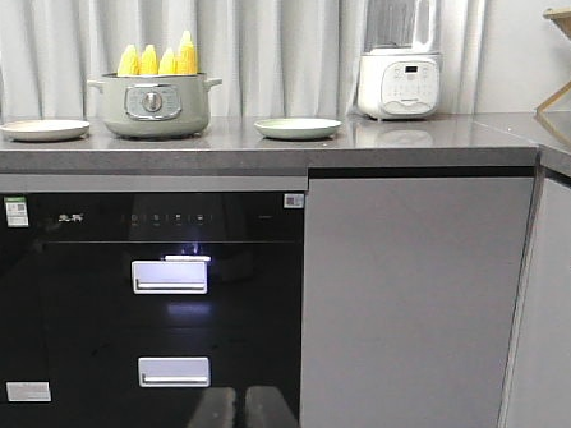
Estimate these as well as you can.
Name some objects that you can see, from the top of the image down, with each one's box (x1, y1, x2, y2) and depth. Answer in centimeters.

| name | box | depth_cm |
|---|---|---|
| yellow corn cob | [176, 31, 198, 74] | 145.7 |
| yellow corn cob | [118, 45, 139, 75] | 147.2 |
| yellow corn cob | [139, 45, 158, 75] | 150.6 |
| yellow corn cob | [158, 47, 176, 75] | 150.9 |
| gray cooking pot | [87, 73, 222, 138] | 135.6 |
| white plate | [254, 118, 341, 141] | 135.8 |

